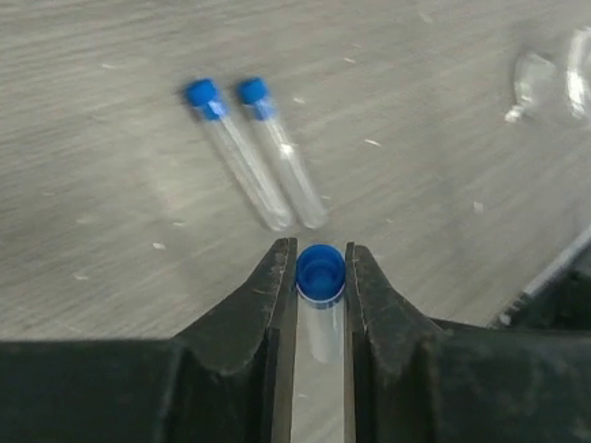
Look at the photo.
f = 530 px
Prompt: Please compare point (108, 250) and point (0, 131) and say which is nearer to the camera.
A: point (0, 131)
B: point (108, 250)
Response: A: point (0, 131)

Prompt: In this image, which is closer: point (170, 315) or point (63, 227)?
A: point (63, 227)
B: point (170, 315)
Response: A: point (63, 227)

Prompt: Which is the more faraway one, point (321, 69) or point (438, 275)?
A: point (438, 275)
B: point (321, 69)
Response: A: point (438, 275)

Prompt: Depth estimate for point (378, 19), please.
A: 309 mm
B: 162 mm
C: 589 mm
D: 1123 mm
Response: A: 309 mm

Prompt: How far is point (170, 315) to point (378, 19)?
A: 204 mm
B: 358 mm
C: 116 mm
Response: A: 204 mm

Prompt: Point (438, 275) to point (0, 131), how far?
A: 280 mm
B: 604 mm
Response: A: 280 mm

